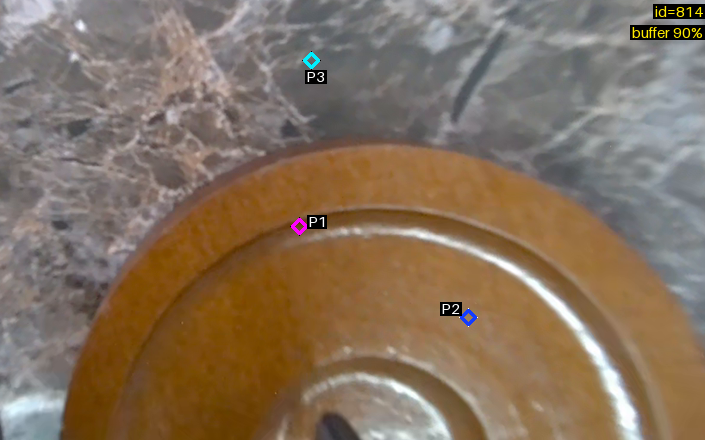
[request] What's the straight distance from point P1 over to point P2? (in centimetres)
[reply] 3.1
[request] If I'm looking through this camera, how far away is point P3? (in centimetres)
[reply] 10.4
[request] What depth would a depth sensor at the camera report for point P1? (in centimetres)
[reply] 10.0
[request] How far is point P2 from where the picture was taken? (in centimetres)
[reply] 11.1
